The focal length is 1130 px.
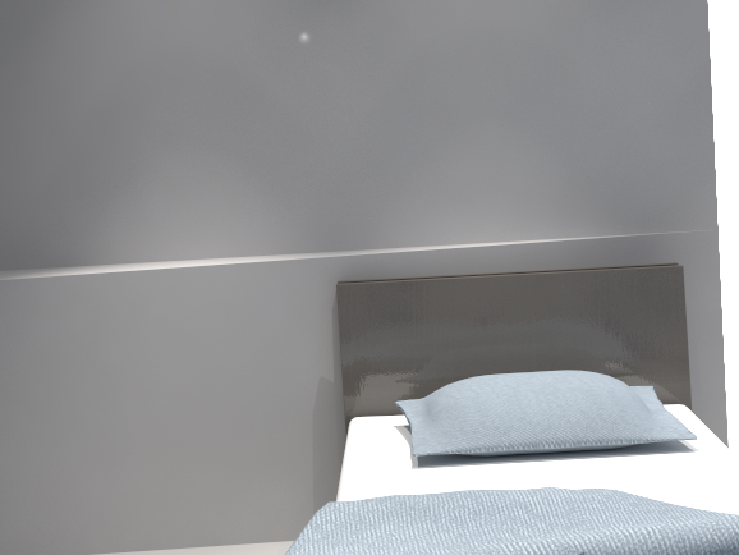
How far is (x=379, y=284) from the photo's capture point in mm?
3494

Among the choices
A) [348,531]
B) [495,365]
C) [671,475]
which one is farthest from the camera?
[495,365]

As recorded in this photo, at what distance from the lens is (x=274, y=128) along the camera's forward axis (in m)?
3.65

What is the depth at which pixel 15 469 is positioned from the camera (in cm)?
357

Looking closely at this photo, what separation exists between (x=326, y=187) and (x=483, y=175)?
1.65ft

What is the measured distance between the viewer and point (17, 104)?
3666mm

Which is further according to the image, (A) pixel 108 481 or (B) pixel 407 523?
(A) pixel 108 481

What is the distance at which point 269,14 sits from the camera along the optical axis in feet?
11.8

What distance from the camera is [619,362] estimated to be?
137 inches

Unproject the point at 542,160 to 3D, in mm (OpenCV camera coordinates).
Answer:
(547, -373, 3645)

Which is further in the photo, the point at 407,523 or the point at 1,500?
the point at 1,500

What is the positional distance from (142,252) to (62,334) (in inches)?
15.5

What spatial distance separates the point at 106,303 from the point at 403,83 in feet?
3.85

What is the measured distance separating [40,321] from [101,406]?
330mm

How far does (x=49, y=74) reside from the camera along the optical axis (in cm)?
365

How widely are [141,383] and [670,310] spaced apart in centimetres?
163

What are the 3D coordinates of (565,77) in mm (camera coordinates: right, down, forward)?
(616, -632, 3609)

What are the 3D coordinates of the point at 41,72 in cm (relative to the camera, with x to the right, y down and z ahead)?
(-109, -68, 365)

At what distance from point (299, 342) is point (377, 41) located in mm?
990

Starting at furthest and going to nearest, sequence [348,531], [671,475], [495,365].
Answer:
[495,365] → [671,475] → [348,531]

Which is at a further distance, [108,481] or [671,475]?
[108,481]

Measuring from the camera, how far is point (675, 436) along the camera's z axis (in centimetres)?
298

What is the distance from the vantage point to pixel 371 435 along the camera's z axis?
327 centimetres
